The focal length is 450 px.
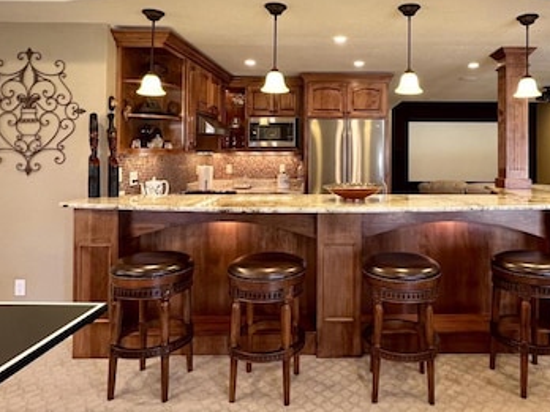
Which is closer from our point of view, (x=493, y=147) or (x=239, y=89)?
(x=239, y=89)

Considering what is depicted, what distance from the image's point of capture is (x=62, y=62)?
11.0 feet

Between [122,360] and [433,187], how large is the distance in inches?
162

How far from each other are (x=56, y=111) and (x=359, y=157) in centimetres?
324

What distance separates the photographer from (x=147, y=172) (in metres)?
4.14

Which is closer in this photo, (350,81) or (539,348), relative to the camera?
(539,348)

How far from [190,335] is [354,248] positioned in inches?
42.8

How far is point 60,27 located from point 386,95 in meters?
3.48

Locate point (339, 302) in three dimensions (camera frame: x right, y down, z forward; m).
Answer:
(0.43, 0.60, 2.93)

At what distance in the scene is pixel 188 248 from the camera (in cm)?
323

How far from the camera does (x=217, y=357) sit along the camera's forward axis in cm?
312

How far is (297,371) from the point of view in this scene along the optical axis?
2.81 metres

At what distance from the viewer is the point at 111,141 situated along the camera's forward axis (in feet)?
11.1

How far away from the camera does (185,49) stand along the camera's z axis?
384 centimetres

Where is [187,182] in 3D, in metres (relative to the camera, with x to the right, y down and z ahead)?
(-0.96, -0.30, 5.31)

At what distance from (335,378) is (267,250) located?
0.91m

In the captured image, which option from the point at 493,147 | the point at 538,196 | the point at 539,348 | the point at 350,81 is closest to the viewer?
the point at 539,348

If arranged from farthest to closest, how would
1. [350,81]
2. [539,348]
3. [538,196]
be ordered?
[350,81], [538,196], [539,348]

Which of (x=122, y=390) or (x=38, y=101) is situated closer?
(x=122, y=390)

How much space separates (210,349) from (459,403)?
61.7 inches

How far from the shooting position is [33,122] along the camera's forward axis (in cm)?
341

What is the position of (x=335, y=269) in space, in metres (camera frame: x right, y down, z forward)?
(0.40, 0.39, 2.88)

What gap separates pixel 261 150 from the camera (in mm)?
5797
